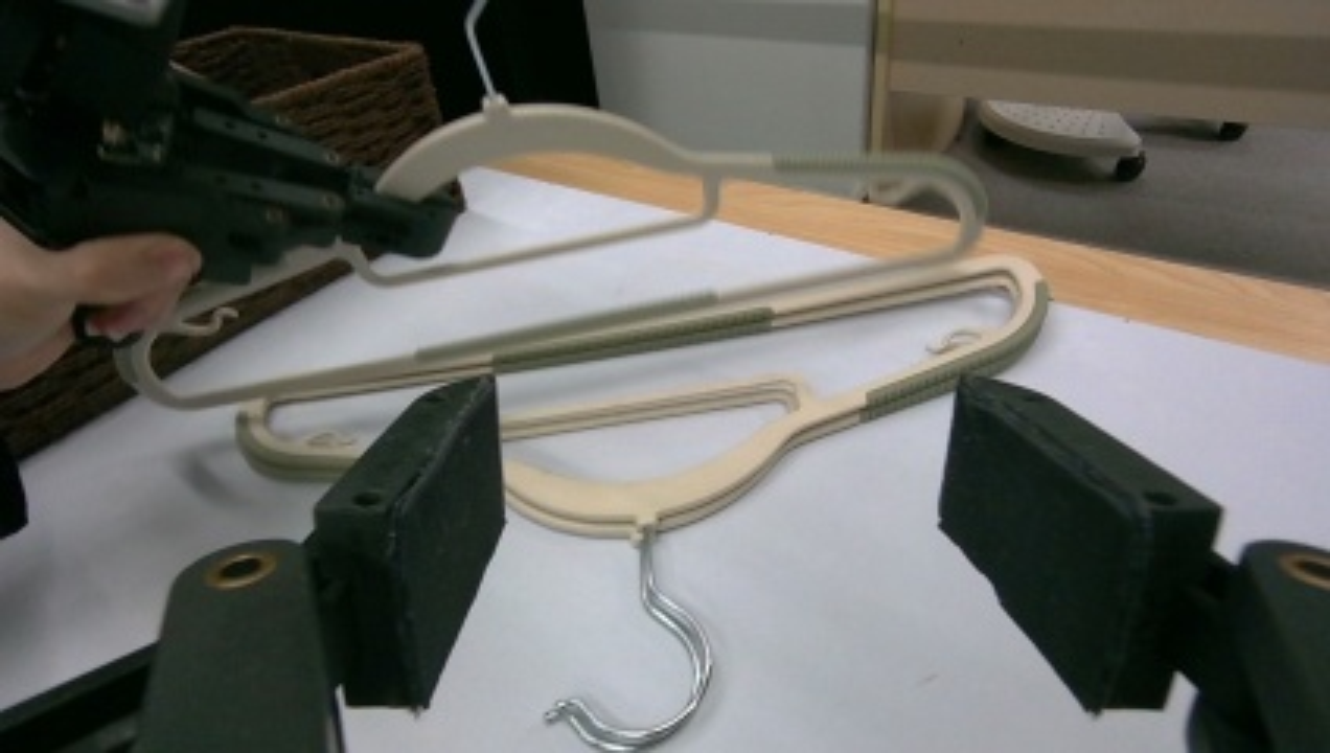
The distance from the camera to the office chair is 163.2 cm.
